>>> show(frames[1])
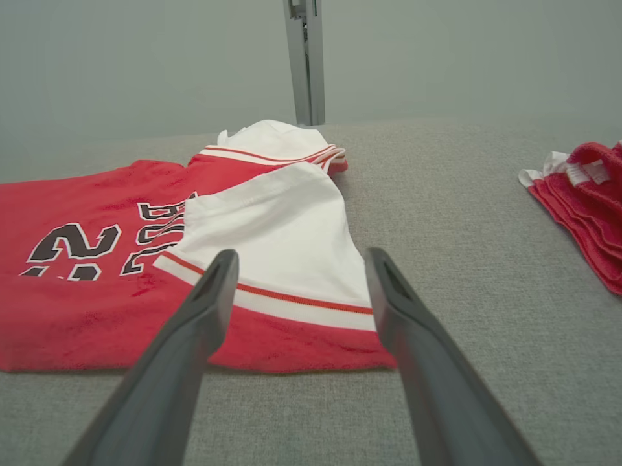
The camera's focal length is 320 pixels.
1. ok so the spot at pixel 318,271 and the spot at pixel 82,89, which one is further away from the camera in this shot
the spot at pixel 82,89
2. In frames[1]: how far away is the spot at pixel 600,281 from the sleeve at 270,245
8.6 inches
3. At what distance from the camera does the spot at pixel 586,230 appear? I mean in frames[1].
9.5 inches
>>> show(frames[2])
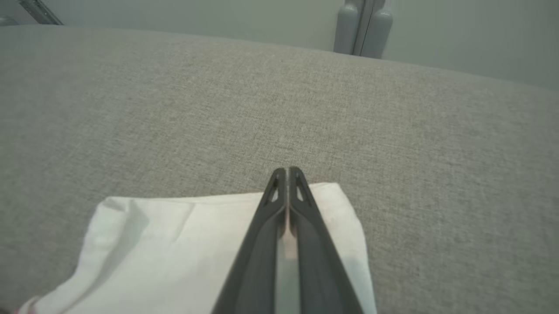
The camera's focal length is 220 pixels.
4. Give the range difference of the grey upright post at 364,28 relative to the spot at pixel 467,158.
11.8 inches
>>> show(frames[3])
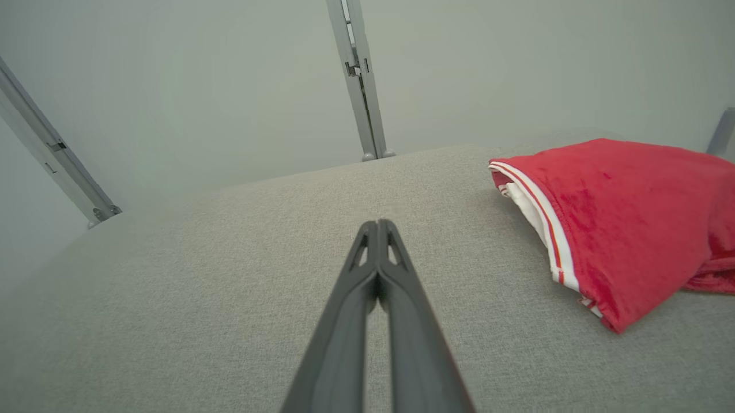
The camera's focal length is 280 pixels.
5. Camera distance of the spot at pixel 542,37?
27.0 inches
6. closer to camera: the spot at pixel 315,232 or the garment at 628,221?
the garment at 628,221
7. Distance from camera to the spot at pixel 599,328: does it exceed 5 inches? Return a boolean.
true
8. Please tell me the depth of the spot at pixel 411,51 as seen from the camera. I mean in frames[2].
17.3 inches
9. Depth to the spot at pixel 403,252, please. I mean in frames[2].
4.1 inches
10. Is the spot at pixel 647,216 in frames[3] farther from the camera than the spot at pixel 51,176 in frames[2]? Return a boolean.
true
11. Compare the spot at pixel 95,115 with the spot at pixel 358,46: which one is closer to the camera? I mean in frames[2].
the spot at pixel 95,115
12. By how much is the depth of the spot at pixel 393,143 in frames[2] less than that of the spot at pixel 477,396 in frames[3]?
2.3 inches
